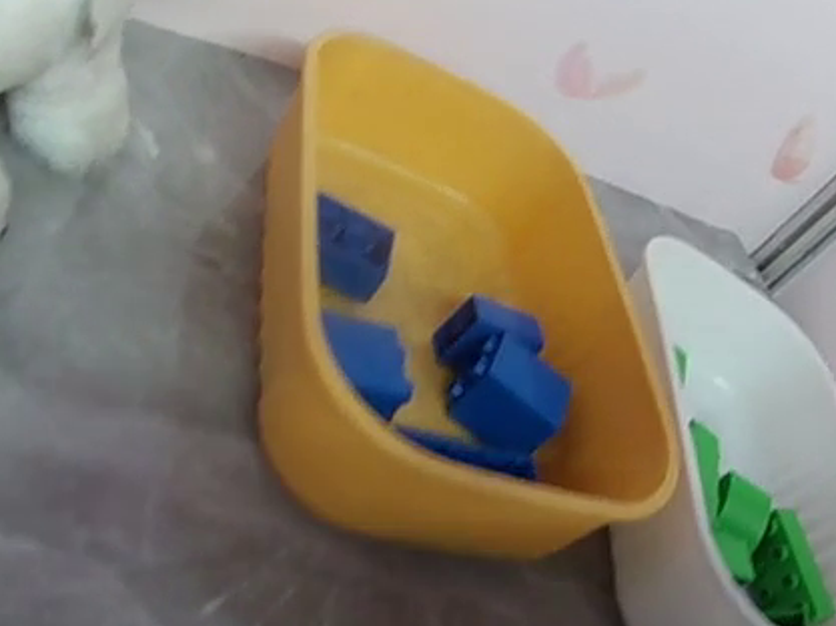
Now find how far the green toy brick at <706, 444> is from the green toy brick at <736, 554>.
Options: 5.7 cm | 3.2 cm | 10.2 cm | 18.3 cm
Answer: 5.7 cm
